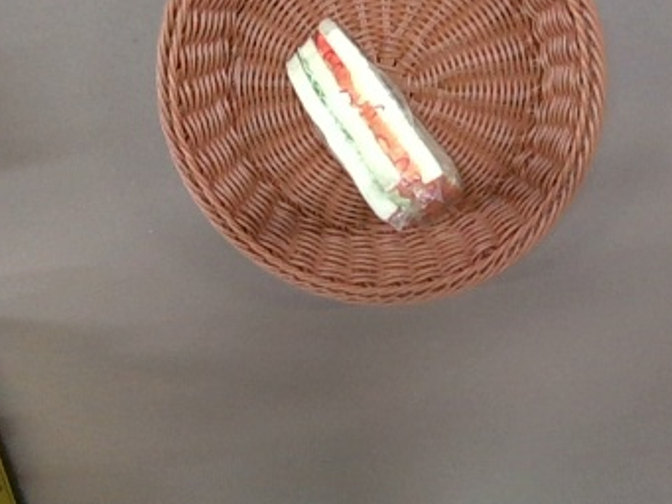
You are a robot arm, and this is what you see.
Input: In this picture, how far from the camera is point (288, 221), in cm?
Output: Its depth is about 57.1 cm.
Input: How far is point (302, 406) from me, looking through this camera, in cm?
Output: It's about 64.0 cm away.
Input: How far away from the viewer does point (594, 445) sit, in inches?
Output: The depth is 24.5 in.
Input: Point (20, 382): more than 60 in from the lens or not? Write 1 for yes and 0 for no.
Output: 0
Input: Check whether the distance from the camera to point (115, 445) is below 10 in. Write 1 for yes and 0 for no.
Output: 0
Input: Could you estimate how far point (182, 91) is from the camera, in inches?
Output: Roughly 20.6 in from the viewpoint.
